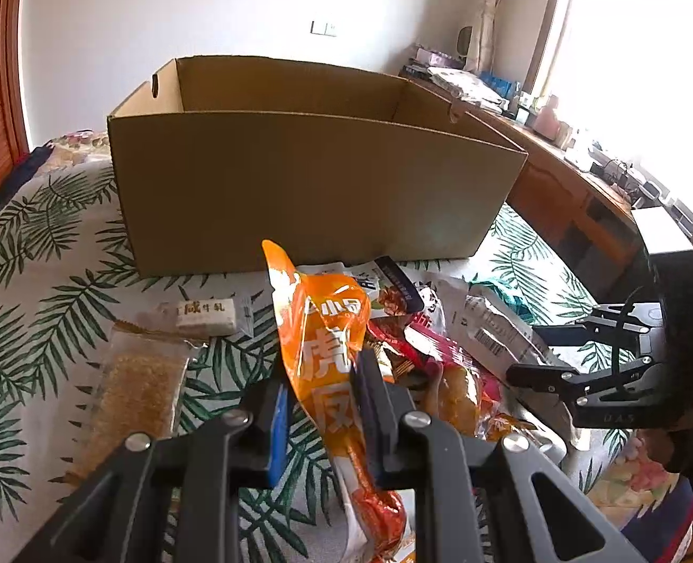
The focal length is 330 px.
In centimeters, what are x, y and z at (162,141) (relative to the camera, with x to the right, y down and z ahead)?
(-9.6, -7.3, 14.0)

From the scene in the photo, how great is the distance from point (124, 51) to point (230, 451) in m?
2.106

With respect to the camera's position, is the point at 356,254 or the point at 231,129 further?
the point at 356,254

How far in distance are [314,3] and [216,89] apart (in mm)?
1778

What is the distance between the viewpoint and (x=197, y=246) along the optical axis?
0.200m

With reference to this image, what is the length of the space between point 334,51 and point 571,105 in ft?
4.804

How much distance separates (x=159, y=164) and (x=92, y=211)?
0.169m

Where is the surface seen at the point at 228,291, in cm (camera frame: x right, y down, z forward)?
(-8.2, 0.8, 21.7)

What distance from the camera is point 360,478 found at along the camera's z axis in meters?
0.095

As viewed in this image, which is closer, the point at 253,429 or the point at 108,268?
the point at 253,429

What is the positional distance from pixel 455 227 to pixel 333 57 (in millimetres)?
1994

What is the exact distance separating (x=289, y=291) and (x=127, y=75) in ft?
6.780

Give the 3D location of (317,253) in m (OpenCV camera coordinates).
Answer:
(-0.022, -0.021, 0.242)

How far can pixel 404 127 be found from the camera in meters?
0.178

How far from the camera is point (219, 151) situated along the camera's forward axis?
156 millimetres

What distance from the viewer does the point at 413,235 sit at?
0.260 meters

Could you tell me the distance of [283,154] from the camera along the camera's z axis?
6.69 inches

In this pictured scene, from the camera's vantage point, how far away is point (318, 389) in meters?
0.107

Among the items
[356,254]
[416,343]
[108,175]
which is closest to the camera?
[416,343]

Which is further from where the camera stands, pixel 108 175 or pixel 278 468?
pixel 108 175

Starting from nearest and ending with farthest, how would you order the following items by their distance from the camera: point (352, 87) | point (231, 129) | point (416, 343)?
1. point (231, 129)
2. point (416, 343)
3. point (352, 87)

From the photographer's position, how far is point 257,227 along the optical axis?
20.5 cm

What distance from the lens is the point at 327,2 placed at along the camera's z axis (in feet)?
4.625
